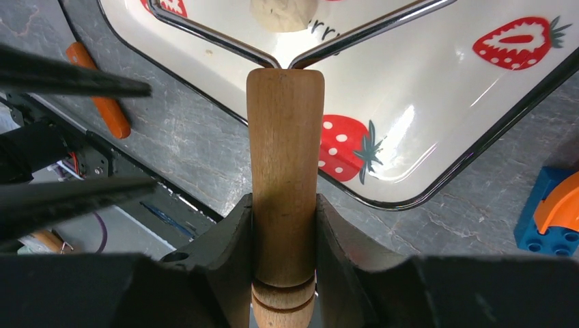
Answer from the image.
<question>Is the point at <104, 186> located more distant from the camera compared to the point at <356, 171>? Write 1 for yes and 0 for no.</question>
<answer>0</answer>
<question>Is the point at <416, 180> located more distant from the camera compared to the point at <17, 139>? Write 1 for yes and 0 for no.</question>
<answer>0</answer>
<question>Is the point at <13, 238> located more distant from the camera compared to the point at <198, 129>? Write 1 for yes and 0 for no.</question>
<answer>0</answer>
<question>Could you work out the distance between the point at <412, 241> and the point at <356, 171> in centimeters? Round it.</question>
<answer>9 centimetres</answer>
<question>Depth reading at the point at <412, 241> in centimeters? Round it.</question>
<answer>29 centimetres</answer>
